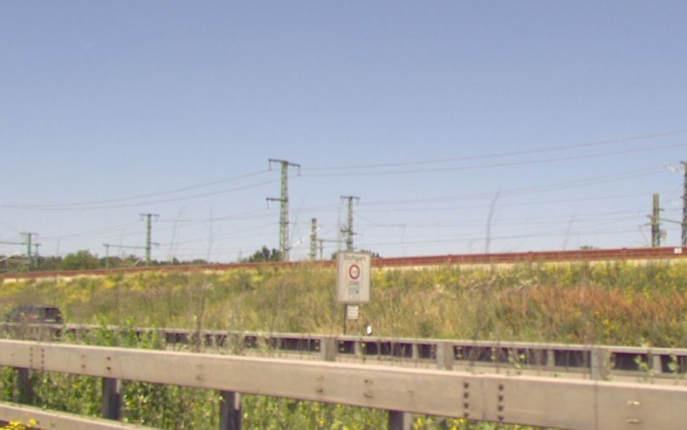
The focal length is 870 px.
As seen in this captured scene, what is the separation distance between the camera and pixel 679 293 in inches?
1233

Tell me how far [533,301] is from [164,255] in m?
27.8

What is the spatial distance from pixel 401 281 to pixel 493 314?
11.6 meters

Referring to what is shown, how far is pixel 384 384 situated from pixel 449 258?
37667 mm

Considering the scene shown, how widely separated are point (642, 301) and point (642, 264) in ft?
25.9

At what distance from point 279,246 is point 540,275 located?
38241 mm

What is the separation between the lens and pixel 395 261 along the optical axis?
1852 inches

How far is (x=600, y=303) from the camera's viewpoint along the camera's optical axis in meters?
29.6

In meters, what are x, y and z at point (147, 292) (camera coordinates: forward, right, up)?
(58.07, -12.57, -4.95)

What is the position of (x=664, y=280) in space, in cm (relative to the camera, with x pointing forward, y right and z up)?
(3278, 1252, -243)

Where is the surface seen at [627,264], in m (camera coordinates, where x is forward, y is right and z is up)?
(36.61, 12.29, -2.06)

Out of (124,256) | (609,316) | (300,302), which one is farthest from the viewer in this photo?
(300,302)

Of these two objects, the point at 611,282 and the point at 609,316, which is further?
the point at 611,282

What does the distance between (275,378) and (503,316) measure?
24.5 m

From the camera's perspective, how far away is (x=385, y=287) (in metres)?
42.6

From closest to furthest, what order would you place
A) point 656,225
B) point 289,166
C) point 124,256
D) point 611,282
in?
point 124,256, point 611,282, point 656,225, point 289,166

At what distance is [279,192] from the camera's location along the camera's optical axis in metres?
73.4

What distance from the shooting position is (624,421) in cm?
1147

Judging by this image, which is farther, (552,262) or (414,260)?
(414,260)

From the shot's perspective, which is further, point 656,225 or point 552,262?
point 656,225

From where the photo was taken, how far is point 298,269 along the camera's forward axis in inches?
1961

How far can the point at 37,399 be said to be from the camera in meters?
9.35

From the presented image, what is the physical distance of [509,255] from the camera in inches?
1629
